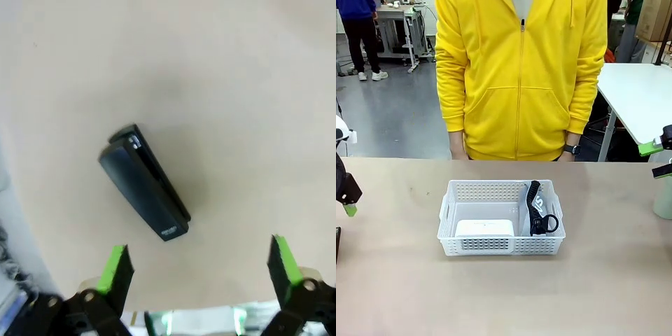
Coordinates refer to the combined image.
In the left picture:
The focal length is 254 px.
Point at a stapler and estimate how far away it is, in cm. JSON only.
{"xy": [145, 183], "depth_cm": 21.7}
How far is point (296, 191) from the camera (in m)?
0.262
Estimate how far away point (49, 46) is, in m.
0.228
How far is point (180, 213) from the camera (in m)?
0.270
